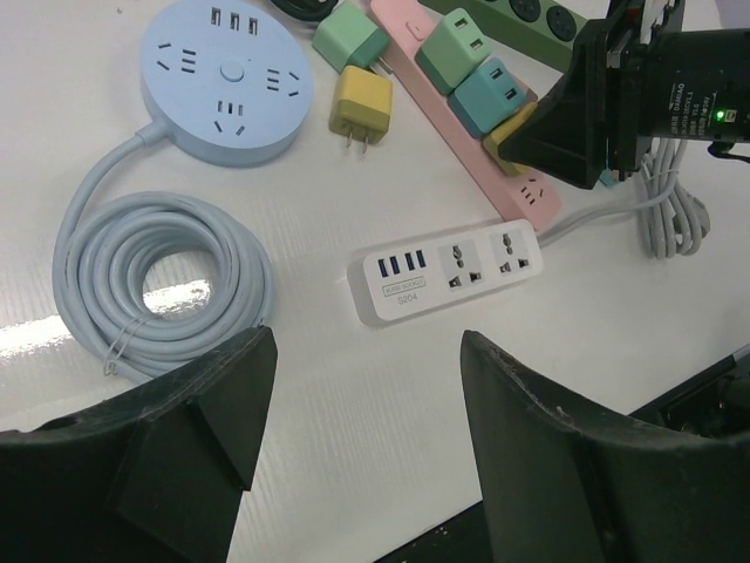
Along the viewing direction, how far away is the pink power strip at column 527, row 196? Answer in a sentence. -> In camera coordinates, the pink power strip at column 527, row 196 has a depth of 38.7 centimetres.
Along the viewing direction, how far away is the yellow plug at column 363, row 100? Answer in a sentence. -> In camera coordinates, the yellow plug at column 363, row 100 has a depth of 33.5 centimetres.
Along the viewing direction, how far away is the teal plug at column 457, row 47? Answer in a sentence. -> In camera coordinates, the teal plug at column 457, row 47 has a depth of 32.3 centimetres.
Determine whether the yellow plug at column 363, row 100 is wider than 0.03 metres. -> Yes
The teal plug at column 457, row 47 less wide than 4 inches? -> Yes
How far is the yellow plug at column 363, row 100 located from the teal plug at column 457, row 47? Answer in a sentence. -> The teal plug at column 457, row 47 lies at a distance from the yellow plug at column 363, row 100 of about 7.6 centimetres.
